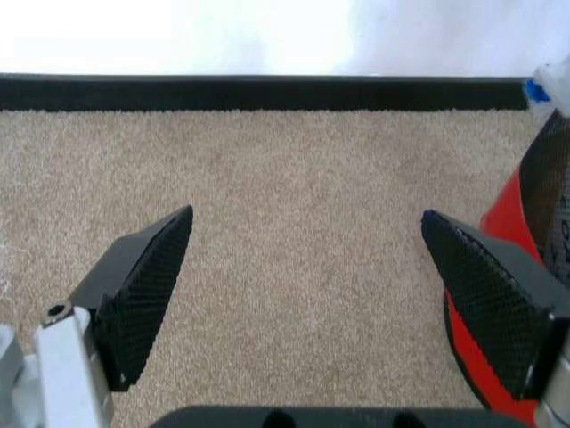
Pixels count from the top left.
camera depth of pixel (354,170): 0.448 m.
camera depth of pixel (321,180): 0.435 m.
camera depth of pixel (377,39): 0.434 m.
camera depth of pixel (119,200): 0.395 m.
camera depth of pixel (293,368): 0.316 m.
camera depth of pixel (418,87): 0.487 m.
